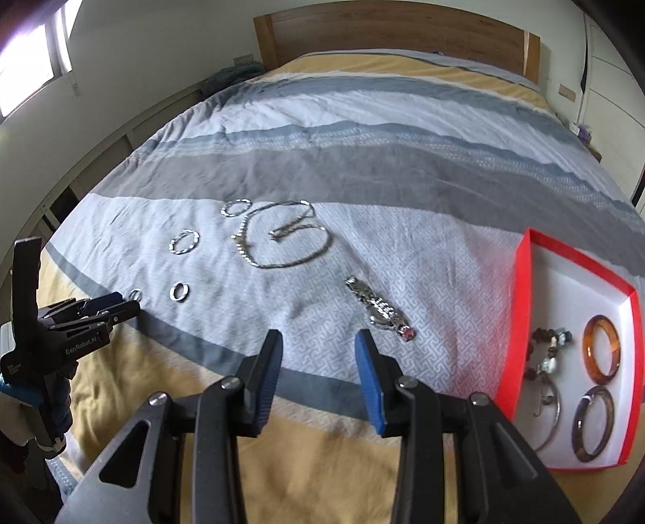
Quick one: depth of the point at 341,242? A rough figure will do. 0.23 m
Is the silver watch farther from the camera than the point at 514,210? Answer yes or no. no
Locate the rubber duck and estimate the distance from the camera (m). not in this picture
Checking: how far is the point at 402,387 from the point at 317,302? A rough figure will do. 0.13 m
